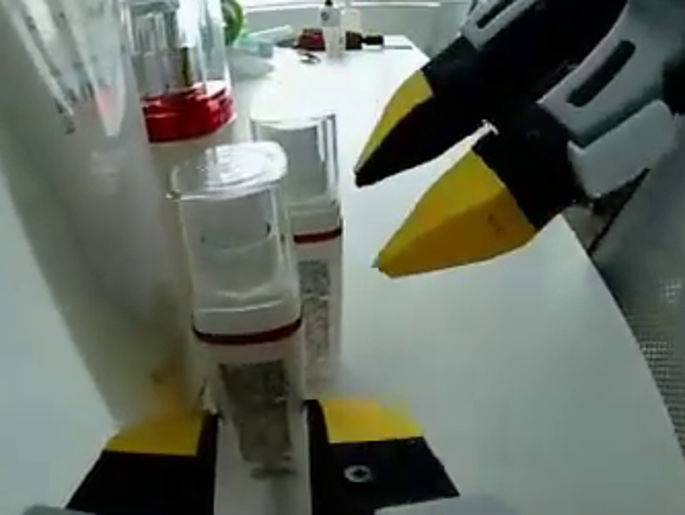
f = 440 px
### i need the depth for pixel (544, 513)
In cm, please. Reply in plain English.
Pixel (544, 513) appears at a camera distance of 13.4 cm.

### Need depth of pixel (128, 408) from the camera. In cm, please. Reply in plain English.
The estimated depth of pixel (128, 408) from the camera is 11.5 cm.

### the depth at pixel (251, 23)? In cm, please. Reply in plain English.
In camera coordinates, pixel (251, 23) has a depth of 207.3 cm.

